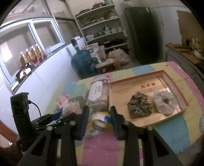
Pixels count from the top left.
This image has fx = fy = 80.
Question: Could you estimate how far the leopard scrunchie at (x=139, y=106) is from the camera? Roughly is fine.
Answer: I'd say 9 in.

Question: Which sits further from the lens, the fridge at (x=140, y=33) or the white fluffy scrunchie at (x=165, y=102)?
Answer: I think the fridge.

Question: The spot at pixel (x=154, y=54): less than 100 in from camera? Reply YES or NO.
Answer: YES

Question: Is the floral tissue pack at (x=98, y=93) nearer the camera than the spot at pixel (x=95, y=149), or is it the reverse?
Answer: It looks like the spot at pixel (x=95, y=149) is nearer.

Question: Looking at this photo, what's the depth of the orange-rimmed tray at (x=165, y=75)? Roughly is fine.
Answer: 11 in or so.

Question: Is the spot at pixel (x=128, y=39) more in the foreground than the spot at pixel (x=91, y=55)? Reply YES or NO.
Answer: NO

